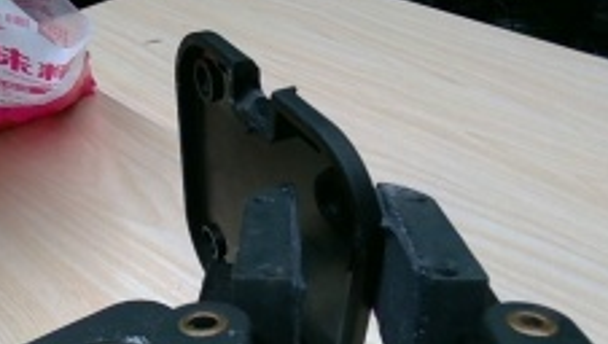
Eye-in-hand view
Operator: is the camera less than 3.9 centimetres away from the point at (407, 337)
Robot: no
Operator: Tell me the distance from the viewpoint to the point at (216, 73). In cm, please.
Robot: 10.8 centimetres
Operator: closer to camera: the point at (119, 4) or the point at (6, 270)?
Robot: the point at (6, 270)
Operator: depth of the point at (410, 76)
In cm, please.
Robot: 45.1 centimetres
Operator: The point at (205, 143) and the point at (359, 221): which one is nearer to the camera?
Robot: the point at (359, 221)
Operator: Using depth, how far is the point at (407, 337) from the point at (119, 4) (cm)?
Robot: 55.0 centimetres
